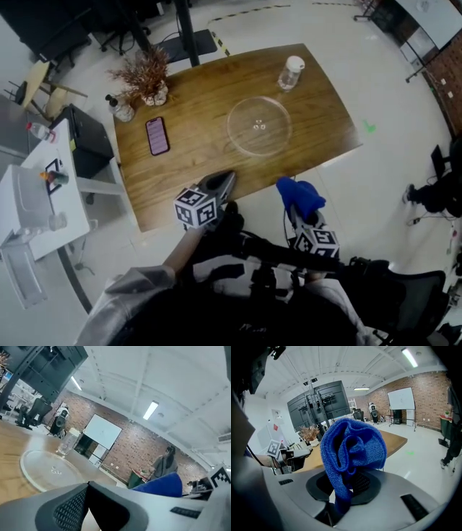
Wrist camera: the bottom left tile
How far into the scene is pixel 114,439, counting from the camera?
3.211m
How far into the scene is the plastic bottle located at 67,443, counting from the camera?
0.465m
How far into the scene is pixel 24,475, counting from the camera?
0.148m
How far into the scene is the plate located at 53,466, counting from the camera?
0.288m
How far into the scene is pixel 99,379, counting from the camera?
2.912m
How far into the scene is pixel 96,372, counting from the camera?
2.595m
